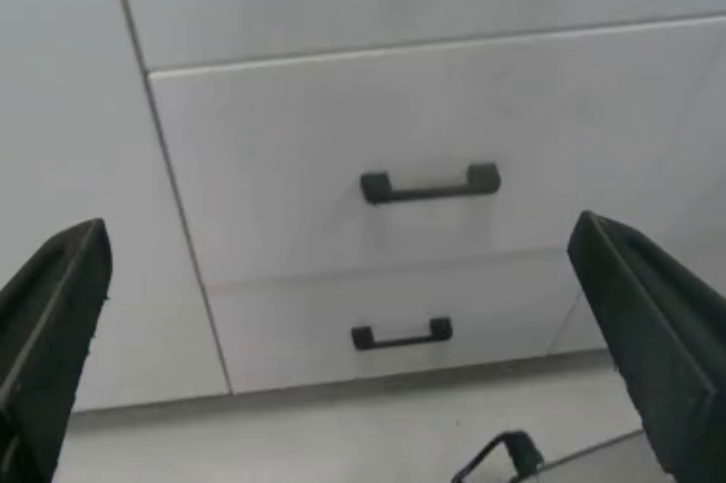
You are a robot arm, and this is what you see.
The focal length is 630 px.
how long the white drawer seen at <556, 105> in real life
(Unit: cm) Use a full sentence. A ruler laid along the white drawer seen at <556, 105> would read about 38.4cm.
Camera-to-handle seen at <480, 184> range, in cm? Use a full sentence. In this image, the depth of the handle seen at <480, 184> is roughly 48.9cm.
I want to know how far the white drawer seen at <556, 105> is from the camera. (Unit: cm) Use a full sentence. The white drawer seen at <556, 105> is at a depth of 45.2cm.
